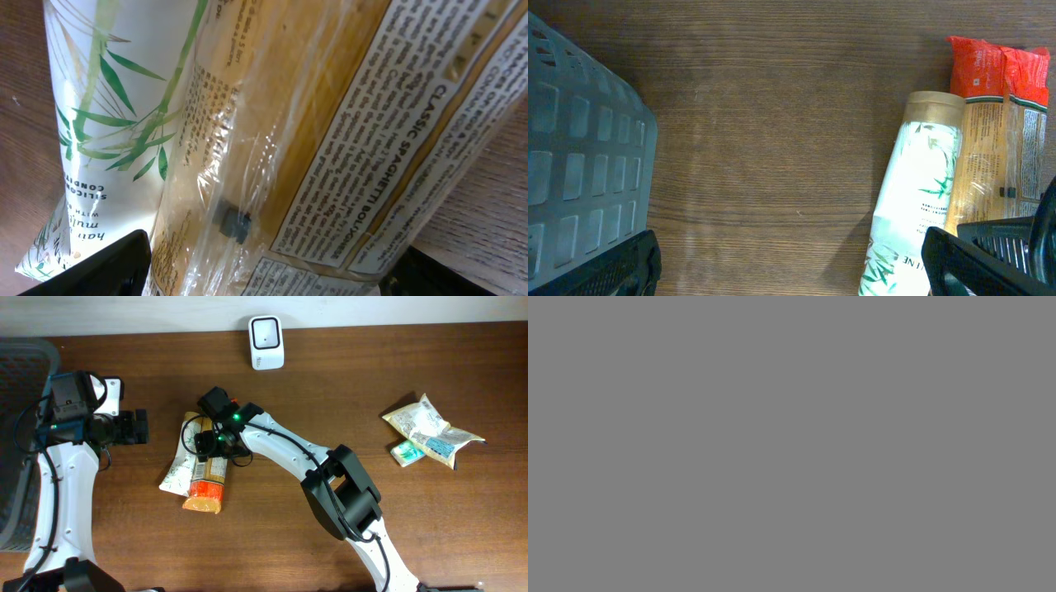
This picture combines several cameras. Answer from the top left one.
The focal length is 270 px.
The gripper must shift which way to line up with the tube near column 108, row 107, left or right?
Left
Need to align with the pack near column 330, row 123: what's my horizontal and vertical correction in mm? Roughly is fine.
15 mm right, then 52 mm up
